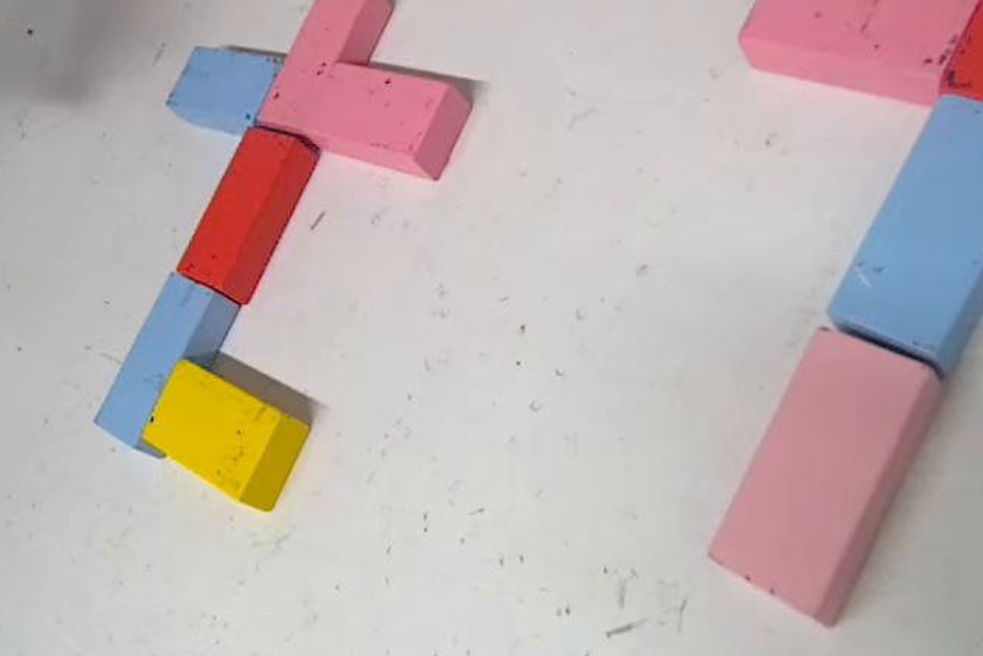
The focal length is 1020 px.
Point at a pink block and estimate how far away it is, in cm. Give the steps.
Location: (853, 411)
Edges: (769, 593), (884, 347)
Span in the image = sqrt((884 - 769)^2 + (593 - 347)^2) = 272 px
Physical span ≈ 6.0 cm
Distance = focal length * physical span / span in the image = 1020 * 6.0 / 272 = 22.5 cm
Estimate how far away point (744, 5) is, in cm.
31.5
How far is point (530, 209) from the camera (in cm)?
32.9
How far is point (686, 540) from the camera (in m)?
0.263
